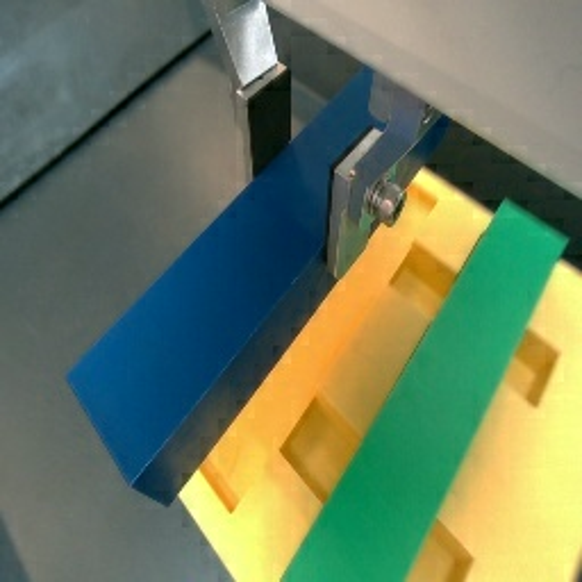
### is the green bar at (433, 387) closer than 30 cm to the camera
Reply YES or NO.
YES

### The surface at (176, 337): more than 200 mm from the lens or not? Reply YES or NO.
NO

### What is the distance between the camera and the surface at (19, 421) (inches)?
10.1

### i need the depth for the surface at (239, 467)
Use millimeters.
189

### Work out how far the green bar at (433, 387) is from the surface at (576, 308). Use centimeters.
11.4

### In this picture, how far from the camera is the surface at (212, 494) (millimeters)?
180

